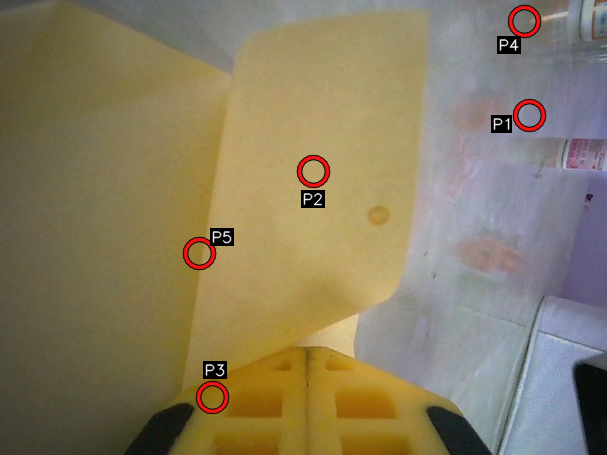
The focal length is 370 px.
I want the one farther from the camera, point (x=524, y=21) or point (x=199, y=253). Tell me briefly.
Point (x=524, y=21) lies farther out.

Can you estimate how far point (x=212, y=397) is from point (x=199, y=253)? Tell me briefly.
Estimated: 3 centimetres.

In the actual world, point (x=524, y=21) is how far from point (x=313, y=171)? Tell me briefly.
Somewhere around 17 centimetres.

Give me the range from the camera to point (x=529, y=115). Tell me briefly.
It's 22 centimetres away.

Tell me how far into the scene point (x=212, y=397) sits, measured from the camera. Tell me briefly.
Around 7 centimetres.

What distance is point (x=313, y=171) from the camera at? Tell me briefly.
8 centimetres from the camera.

